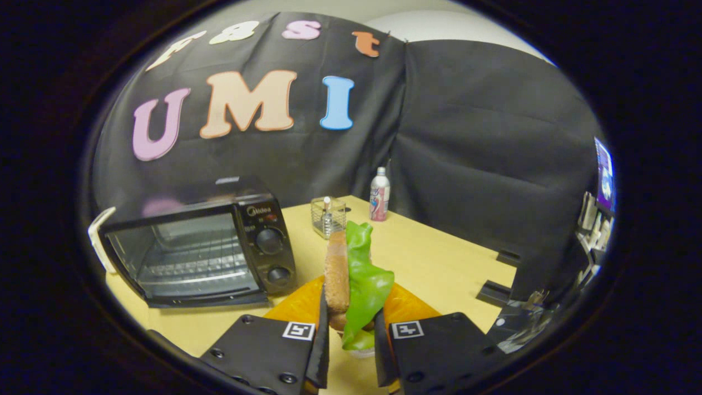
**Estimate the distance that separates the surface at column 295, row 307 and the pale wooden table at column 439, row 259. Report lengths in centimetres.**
My estimate is 39.5 centimetres.

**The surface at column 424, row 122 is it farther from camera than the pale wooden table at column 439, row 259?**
Yes.

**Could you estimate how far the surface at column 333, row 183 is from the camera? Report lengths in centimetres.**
Somewhere near 81.5 centimetres.

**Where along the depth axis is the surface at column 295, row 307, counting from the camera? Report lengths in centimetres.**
Around 8.2 centimetres.

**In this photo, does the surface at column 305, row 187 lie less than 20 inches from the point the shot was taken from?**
No.

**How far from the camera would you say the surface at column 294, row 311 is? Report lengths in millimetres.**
The camera is 78 millimetres from the surface at column 294, row 311.

